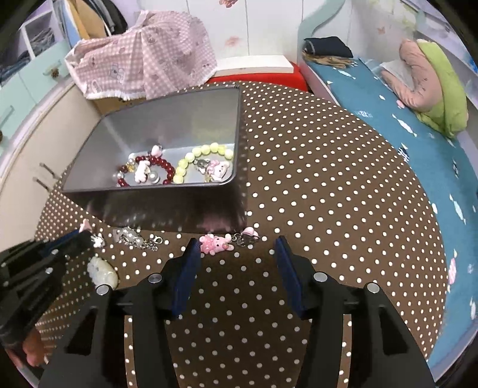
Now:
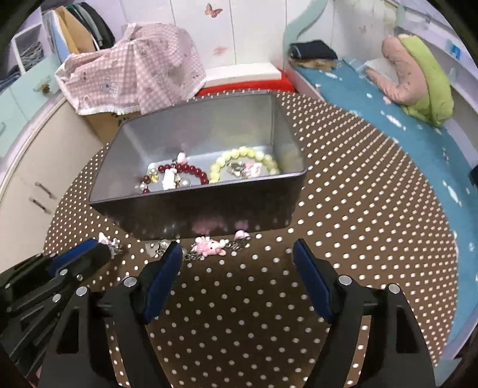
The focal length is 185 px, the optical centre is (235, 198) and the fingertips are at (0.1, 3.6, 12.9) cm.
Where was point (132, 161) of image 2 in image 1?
[112, 152]
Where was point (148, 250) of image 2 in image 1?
[114, 235]
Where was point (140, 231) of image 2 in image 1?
[111, 219]
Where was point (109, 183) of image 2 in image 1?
[85, 173]
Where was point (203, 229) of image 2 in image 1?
[162, 223]
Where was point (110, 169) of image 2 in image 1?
[87, 160]
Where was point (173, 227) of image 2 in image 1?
[134, 219]
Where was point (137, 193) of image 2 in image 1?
[112, 183]
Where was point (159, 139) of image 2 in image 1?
[139, 131]
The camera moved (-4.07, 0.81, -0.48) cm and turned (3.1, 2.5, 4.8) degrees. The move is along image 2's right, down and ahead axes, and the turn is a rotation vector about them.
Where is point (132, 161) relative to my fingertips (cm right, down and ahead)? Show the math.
Same point in image 1: (112, 152)
Lens distortion: too large to triangulate
Estimated depth ≈ 16.0 cm
Right of the camera ≈ -10.2 cm
Down from the camera ≈ -3.6 cm
From the fingertips = (right, down, depth) − fingertips = (-10.2, -3.6, 16.0) − (0.1, 3.6, 12.9) = (-10.3, -7.2, 3.1) cm
Between the fingers? no
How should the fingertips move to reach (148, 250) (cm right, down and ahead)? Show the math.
Same point in image 1: (114, 235)
Lens distortion: too large to triangulate
Estimated depth ≈ 14.8 cm
Right of the camera ≈ -7.8 cm
Down from the camera ≈ 4.7 cm
From the fingertips = (right, down, depth) − fingertips = (-7.8, 4.7, 14.8) − (0.1, 3.6, 12.9) = (-7.9, 1.1, 1.9) cm
Between the fingers? no
